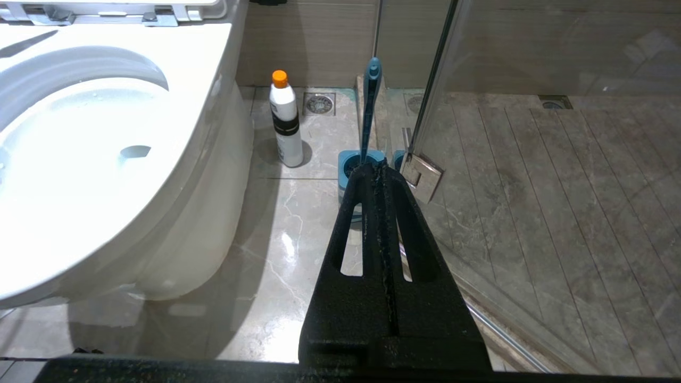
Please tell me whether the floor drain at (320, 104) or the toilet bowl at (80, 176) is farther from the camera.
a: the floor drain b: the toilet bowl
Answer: a
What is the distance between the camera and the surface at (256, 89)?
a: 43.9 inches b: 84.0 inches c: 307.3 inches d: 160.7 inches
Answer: a
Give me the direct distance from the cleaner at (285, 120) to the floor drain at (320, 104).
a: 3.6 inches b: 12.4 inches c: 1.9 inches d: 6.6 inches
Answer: b
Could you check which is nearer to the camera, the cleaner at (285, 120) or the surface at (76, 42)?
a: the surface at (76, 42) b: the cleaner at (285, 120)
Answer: a
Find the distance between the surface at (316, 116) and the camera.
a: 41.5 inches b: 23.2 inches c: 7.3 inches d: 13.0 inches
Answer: a
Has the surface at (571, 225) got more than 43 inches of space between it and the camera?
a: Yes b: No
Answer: b
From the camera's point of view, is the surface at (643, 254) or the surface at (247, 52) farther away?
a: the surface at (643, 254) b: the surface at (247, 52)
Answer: b
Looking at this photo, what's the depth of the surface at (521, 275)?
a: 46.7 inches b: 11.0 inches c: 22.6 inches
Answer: c
